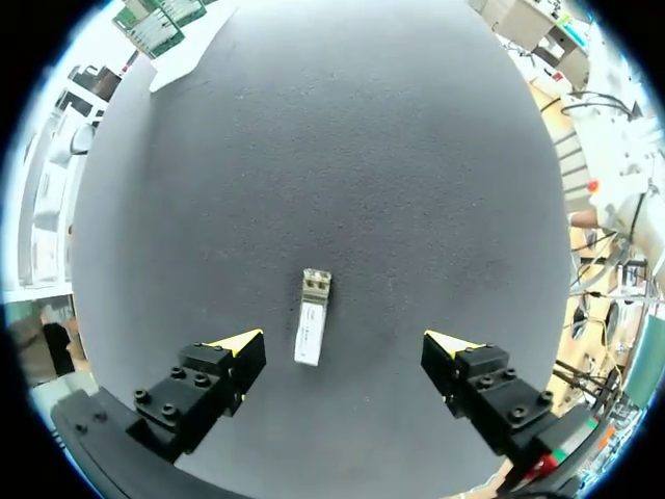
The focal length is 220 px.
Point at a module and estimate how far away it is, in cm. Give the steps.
Pixel: (310, 317)
Edges: (299, 315), (325, 319)
Size in the image = √((325 − 299)² + (319 − 315)²) = 26 px
Physical size ≈ 1.4 cm
Distance = focal length × physical size / size in the image = 220 × 1.4 / 26 = 11.8 cm
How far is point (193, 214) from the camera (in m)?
0.128
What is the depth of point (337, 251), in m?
0.124
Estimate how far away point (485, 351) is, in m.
0.068
